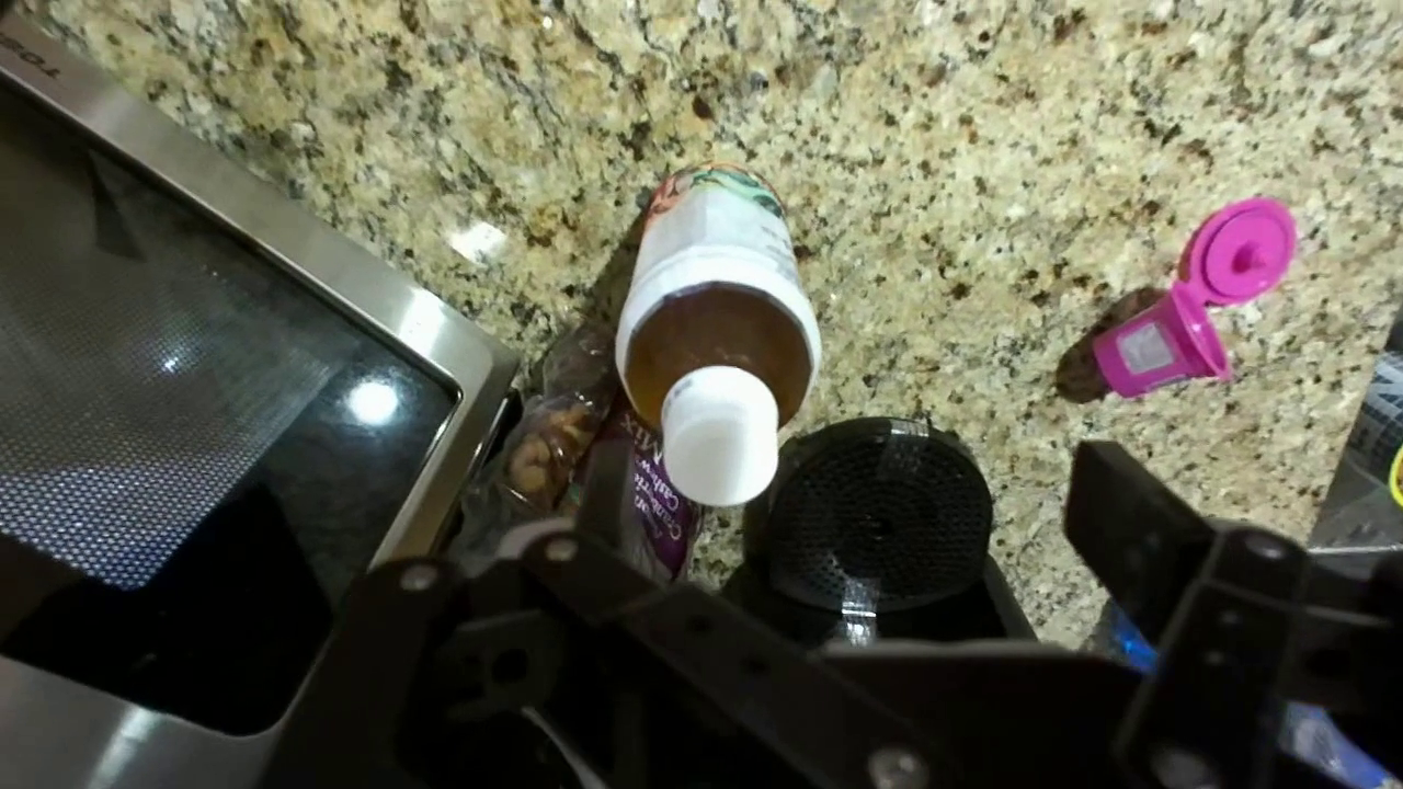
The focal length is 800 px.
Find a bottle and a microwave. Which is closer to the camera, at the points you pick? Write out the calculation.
Bottle: at (718, 349), depth ≈ 22.8 cm
Microwave: at (255, 398), depth ≈ 26.9 cm
Depths: 22.8 < 26.9
Answer: bottle
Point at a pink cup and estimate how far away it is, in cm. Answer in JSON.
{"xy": [1162, 349], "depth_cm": 37.4}
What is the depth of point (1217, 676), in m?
0.083
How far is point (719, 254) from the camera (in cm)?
25.0
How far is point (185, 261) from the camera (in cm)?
29.1
